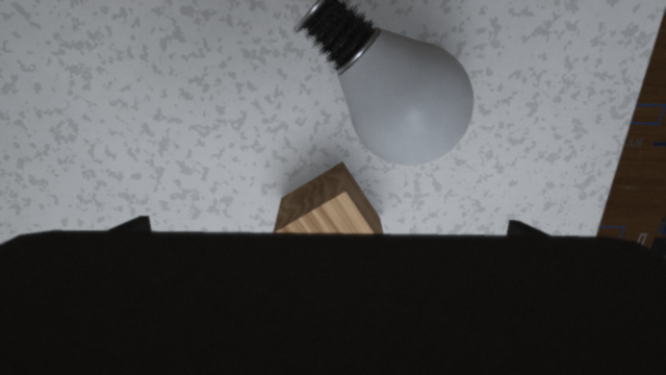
What is the current distance between the fingertips and the bulb at column 393, row 85? Tell me briefly.
Answer: Close to 66 millimeters.
Determine whether the block at column 328, row 206 is within 200 millimeters of the end-effector fingertips.
Answer: yep
How far forward must the end effector still travel before its fingertips draw even with the point at column 329, row 222? Tell me briefly.
Answer: The point at column 329, row 222 is 60 millimeters ahead.
How far from the tips of my gripper is the point at column 82, row 28? Tell me briefly.
Answer: Around 160 millimeters to the point at column 82, row 28.
What's the approach-axis offset to the point at column 82, row 13 from the fingertips? Tell me briefly.
Answer: About 100 millimeters.
Is the gripper's aim off the point at column 329, row 222 by no more than 20 millimeters?
Answer: nope
left or right of the jaws: the point at column 82, row 13
Tell me briefly.
Answer: It's left for the point at column 82, row 13.
